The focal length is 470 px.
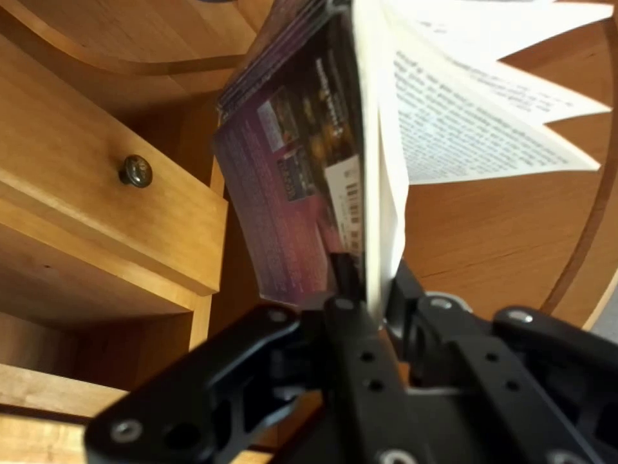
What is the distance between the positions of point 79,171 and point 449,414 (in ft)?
0.814

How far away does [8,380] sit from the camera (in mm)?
219

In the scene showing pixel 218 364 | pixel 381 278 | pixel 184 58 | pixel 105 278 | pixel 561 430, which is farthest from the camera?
pixel 184 58

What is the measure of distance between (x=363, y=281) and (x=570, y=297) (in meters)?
0.244

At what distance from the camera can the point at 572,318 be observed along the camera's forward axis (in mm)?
325

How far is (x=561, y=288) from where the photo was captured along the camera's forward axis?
33.7 cm

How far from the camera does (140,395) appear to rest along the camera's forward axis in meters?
0.090

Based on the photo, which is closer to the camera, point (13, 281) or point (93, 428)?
point (93, 428)

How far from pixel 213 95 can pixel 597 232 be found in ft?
1.148

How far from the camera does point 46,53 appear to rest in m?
0.426

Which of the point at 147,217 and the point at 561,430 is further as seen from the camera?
the point at 147,217

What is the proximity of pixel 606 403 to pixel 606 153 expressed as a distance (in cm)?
31.4

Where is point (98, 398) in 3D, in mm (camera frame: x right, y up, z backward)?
(-116, -92, -254)

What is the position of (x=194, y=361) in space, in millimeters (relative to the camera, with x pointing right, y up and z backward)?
(-25, -28, -101)

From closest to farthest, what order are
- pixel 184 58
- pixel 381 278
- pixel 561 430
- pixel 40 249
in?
pixel 561 430, pixel 381 278, pixel 40 249, pixel 184 58

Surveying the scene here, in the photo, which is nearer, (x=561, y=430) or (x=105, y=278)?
(x=561, y=430)

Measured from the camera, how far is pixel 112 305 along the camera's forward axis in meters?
0.340

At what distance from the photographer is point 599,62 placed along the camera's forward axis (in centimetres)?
39.6

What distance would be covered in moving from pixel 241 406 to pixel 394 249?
0.223 feet

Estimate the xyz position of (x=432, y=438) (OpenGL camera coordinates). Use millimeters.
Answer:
(22, -36, -85)

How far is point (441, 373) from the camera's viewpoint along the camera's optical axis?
11.0cm

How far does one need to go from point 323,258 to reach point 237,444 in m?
0.092

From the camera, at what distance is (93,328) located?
388 mm
